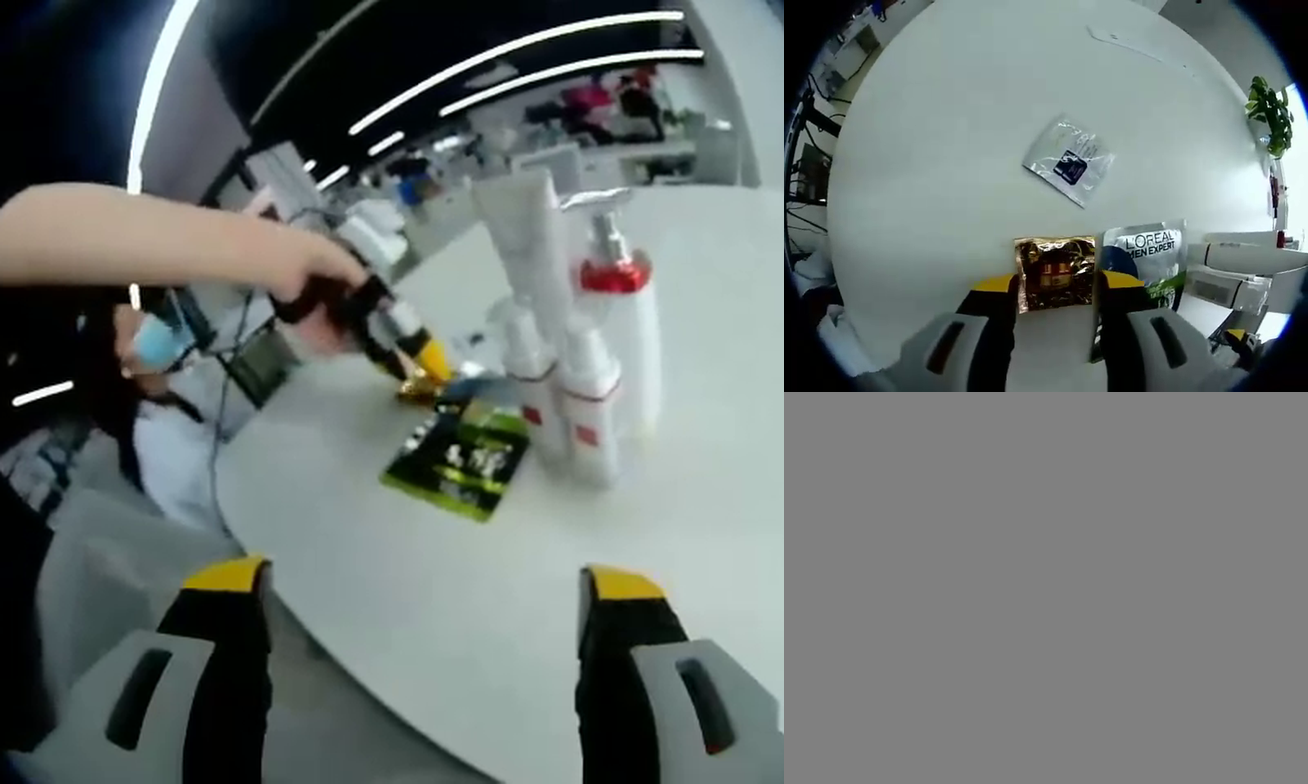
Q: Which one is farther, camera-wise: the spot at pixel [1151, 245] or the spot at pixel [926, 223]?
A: The spot at pixel [1151, 245]
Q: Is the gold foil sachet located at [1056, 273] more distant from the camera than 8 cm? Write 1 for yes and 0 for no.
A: 1
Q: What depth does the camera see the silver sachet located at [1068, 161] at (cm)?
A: 14.0 cm
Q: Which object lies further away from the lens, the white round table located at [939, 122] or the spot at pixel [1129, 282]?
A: The white round table located at [939, 122]
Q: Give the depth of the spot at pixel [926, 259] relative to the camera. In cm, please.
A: 11.6 cm
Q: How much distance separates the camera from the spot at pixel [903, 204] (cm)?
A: 11.8 cm
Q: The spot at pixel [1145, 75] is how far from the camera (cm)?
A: 17.4 cm
